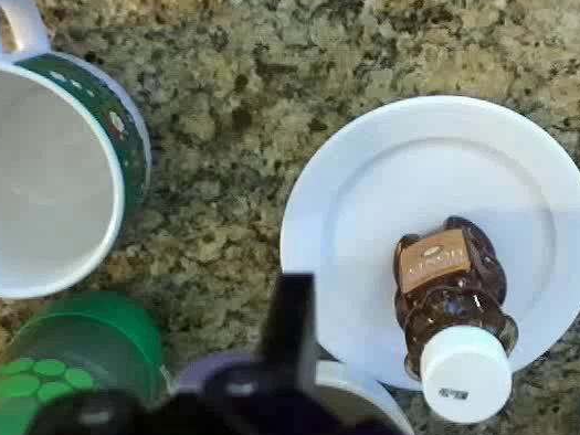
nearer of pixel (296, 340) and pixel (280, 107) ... pixel (296, 340)
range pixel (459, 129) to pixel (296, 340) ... 13.5 inches
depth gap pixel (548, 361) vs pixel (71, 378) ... 3.5 inches
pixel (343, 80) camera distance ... 18.2 inches
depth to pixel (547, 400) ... 20.2 inches
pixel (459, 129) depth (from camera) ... 17.8 inches
